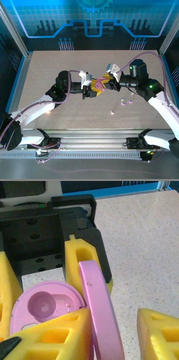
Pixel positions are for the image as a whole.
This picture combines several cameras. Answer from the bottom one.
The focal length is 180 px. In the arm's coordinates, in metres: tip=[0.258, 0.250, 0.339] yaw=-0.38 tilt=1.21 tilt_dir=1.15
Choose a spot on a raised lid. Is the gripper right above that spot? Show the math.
Raised lid: pixel (98, 303)
Where the gripper would land: (114, 317)
Gap right in the image ≈ -0.008 m
Gap up in the image ≈ -0.004 m
Image right, in the arm's axes = (cos(yaw), sin(yaw)) = (cos(-0.38), sin(-0.38)) = (0.929, -0.371)
Image up, in the arm's axes = (-sin(yaw), cos(yaw)) = (0.371, 0.929)
Move = gap right · image right + gap up · image up = -0.008 · (0.929, -0.371) + (-0.004) · (0.371, 0.929) = (-0.009, -0.001) m
New position = tip + move = (0.258, 0.250) + (-0.009, -0.001) = (0.249, 0.249) m
Length of the move = √((-0.009)² + (-0.001)²) = 0.009 m
Lined up (within 0.02 m)? 0.009 < 0.02, so yes
